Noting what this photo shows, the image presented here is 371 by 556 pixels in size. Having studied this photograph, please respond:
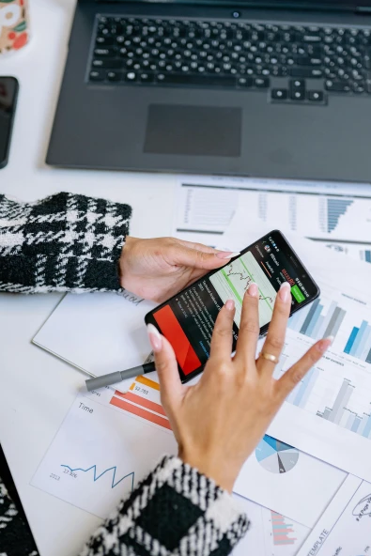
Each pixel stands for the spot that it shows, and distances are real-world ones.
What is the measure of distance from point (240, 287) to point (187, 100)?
299 millimetres

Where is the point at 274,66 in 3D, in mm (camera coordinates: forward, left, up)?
(832, -125, 298)

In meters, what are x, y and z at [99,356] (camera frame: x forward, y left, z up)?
(0.68, 0.10, -0.09)

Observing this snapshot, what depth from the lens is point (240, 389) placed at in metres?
0.60

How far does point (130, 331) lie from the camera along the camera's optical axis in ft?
2.29

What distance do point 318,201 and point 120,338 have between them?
32 cm

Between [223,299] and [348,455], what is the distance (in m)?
0.22

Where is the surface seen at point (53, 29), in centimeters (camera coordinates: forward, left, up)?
(92, 20, 38)

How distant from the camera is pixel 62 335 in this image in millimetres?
697

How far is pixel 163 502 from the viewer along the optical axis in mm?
549

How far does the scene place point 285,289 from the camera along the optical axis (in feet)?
2.14

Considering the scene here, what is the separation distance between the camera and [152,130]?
2.64 ft

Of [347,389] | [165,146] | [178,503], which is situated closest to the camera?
[178,503]

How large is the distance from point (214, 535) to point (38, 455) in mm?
210

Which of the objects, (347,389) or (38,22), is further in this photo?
(38,22)

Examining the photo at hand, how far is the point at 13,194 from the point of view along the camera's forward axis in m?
0.79

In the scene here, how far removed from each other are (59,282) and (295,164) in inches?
13.3

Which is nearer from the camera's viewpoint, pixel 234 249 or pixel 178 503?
pixel 178 503

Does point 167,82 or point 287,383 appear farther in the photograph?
point 167,82

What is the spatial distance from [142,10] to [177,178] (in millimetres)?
275

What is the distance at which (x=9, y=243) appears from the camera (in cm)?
72

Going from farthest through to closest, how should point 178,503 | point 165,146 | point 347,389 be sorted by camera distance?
point 165,146 → point 347,389 → point 178,503

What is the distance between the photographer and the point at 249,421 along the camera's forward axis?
595 millimetres
